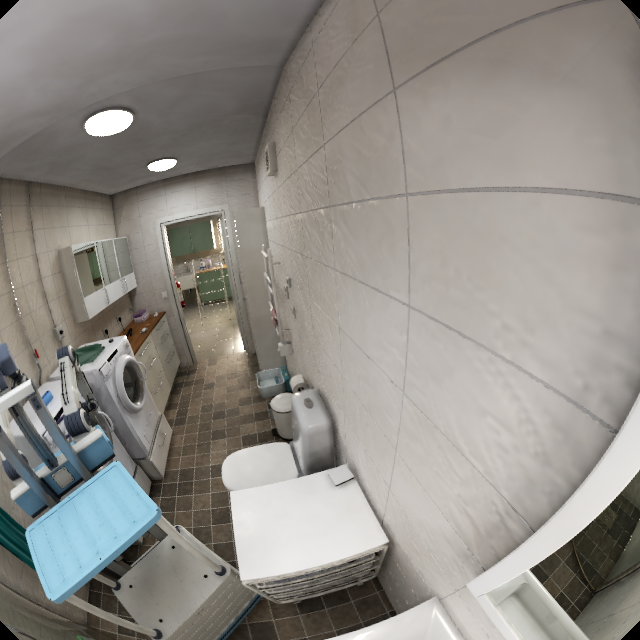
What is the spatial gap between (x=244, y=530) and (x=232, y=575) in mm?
248

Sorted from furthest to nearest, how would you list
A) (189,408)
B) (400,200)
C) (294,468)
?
(189,408), (294,468), (400,200)

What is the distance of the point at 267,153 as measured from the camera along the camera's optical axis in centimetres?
145.6

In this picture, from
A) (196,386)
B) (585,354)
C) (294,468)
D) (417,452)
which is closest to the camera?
(585,354)

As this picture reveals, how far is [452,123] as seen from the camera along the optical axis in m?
0.248

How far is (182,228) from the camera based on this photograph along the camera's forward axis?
18.705 feet

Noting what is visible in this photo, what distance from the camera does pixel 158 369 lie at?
8.384ft

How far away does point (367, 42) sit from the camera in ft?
1.037

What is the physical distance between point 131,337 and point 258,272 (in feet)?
5.257

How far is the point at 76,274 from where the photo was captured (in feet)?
5.097

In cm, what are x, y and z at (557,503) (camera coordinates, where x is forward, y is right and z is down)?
(16.9, 28.7, 22.2)

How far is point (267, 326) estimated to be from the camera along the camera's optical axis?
2.980 metres

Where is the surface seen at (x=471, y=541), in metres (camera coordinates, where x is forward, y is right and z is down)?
(0.319, 0.290, 0.423)

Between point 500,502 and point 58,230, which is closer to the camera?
point 500,502

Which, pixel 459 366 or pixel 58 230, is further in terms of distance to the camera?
pixel 58 230

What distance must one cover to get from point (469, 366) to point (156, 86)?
1628mm

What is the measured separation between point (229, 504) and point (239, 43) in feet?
8.571

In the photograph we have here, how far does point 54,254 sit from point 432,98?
265.8 centimetres

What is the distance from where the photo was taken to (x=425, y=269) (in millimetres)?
399

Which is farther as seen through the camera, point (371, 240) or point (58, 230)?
point (58, 230)

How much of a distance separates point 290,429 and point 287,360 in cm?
105.9

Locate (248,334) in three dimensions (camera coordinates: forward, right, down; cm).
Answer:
(361.2, -100.1, 20.3)

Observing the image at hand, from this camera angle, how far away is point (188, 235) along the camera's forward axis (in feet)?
19.060
